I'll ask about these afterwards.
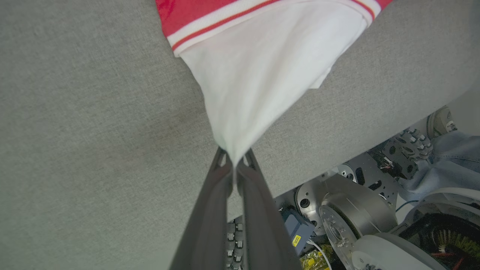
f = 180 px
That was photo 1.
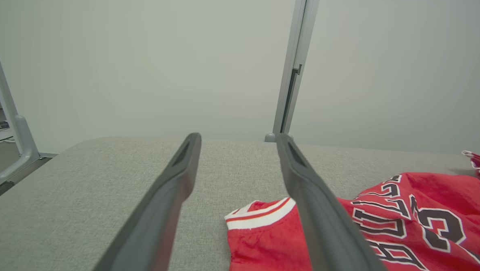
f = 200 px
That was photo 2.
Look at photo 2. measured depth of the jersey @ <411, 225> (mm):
214
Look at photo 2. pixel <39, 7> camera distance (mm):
591
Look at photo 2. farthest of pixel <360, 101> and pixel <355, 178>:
pixel <360, 101>
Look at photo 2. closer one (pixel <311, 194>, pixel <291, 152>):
pixel <311, 194>
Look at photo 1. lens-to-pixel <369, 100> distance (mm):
205
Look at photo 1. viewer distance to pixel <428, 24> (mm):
196
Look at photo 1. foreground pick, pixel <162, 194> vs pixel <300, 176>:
pixel <162, 194>
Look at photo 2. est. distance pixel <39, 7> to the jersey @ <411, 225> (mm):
1051
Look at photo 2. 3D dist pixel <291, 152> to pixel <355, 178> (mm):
317
